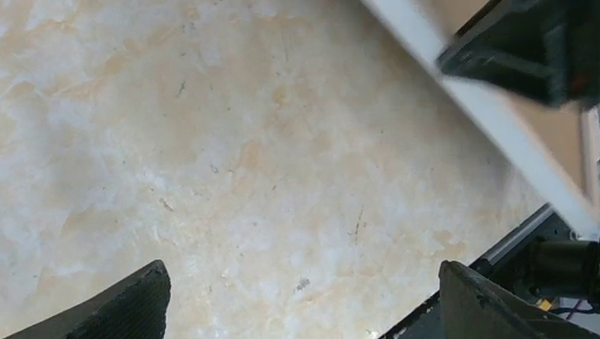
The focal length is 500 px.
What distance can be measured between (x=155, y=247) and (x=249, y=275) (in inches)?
2.70

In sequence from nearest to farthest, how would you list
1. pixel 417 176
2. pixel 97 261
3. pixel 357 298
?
pixel 97 261 → pixel 357 298 → pixel 417 176

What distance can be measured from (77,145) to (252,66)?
125mm

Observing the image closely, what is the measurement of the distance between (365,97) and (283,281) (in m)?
0.160

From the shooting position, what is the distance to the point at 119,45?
0.283 metres

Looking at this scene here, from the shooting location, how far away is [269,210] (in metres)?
0.339

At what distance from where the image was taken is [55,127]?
10.23 inches

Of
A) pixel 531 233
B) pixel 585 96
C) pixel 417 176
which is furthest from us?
pixel 531 233

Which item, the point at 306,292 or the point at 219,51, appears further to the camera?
the point at 306,292

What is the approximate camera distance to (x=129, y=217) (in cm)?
28.0

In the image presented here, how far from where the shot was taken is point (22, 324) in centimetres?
24.3

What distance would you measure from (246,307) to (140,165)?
0.115m

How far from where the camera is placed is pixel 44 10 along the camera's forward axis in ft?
0.855

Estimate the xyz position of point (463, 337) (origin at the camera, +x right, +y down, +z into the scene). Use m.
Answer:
(0.042, 0.043, 0.123)

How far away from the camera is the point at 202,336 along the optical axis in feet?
0.992

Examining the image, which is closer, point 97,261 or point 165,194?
point 97,261

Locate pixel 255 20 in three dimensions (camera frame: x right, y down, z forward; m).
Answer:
(-0.030, -0.099, 0.341)

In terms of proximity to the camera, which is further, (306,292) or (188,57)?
(306,292)

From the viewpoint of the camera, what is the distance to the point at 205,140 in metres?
0.312

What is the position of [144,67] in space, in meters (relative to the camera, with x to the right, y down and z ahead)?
(-0.089, -0.058, 0.291)

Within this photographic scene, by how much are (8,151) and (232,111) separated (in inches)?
5.15

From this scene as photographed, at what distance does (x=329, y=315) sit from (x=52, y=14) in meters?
0.262

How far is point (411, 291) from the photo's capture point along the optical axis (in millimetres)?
426
